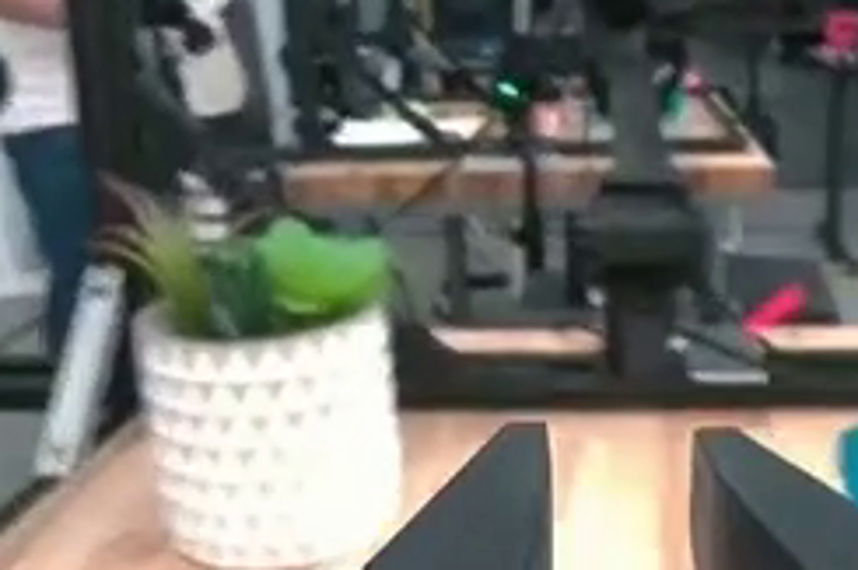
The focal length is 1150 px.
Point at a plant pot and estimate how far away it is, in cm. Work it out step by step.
Location: (271, 410)
Edge pixels: (152, 440), (397, 440)
Span in the image = 397 - 152 = 245 px
True span ≈ 12.5 cm
Distance from the camera = focal length · true span / span in the image = 1150 · 12.5 / 245 = 58.7 cm
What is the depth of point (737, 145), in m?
1.946
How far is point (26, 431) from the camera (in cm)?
78.2
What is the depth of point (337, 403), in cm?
57.9
